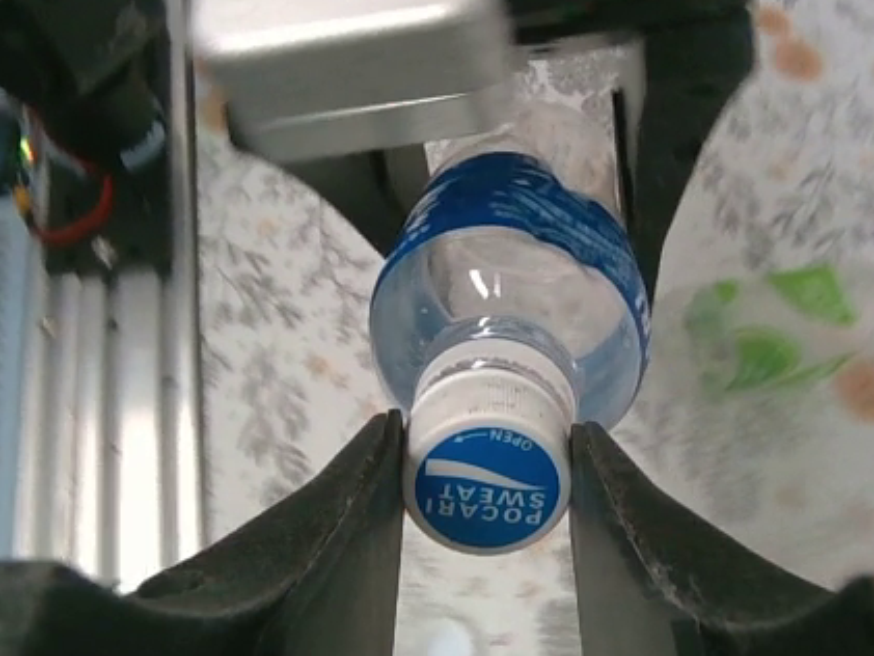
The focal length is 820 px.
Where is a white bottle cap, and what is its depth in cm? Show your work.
Location: (486, 484)
Edges: (483, 553), (494, 340)
Apparent size = √((494 - 483)² + (553 - 340)²) = 213 px
Physical size ≈ 3.8 cm
Depth = focal length × physical size / apparent size = 820 × 3.8 / 213 = 14.6 cm
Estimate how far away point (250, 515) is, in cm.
42.0
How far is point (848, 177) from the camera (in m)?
0.556
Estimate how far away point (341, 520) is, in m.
0.095
